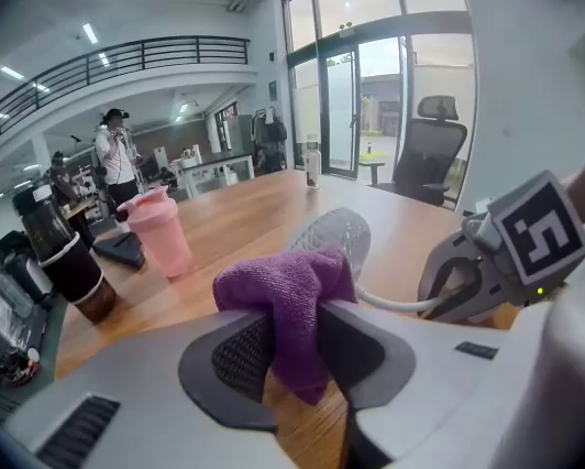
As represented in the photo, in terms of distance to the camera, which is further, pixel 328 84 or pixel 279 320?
pixel 328 84

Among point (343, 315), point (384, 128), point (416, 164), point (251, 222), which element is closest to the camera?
point (343, 315)

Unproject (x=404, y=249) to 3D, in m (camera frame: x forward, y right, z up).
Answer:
(0.315, 0.236, -0.035)

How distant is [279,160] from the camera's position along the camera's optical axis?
11.835 ft

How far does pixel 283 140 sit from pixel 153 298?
3815mm

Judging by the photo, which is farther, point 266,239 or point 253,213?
point 253,213

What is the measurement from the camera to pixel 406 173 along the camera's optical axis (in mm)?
1119

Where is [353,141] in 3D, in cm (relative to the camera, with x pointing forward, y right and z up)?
(263.5, 111.7, 167.7)

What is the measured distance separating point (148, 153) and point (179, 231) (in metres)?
5.768

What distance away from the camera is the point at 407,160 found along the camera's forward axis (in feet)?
3.579

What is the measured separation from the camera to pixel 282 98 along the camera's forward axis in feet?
9.617

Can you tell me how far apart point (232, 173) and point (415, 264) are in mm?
3867

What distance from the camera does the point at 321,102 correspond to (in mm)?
2603

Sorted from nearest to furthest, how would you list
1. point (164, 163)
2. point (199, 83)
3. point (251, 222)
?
point (251, 222)
point (199, 83)
point (164, 163)

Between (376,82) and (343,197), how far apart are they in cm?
288.4

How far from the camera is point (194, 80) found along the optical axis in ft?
7.883

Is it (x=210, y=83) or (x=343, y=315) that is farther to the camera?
(x=210, y=83)

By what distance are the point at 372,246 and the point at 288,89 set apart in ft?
13.646

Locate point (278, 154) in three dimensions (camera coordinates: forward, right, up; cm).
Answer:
(356.0, -32.1, 184.2)

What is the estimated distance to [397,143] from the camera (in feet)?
6.881

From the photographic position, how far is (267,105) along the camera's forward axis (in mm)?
3283

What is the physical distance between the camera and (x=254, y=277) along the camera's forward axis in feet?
0.294

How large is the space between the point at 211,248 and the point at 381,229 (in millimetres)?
407
